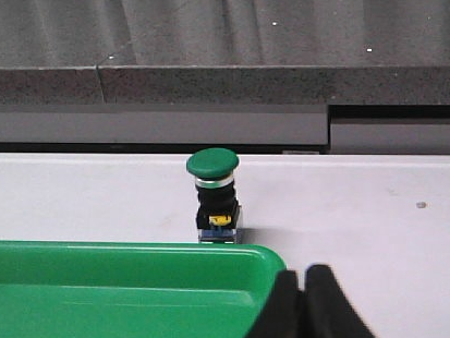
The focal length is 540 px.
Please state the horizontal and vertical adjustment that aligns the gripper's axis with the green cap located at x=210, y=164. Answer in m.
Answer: 0.069 metres left, then 0.067 metres down.
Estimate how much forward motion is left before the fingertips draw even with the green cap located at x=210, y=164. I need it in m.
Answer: 0.266 metres.
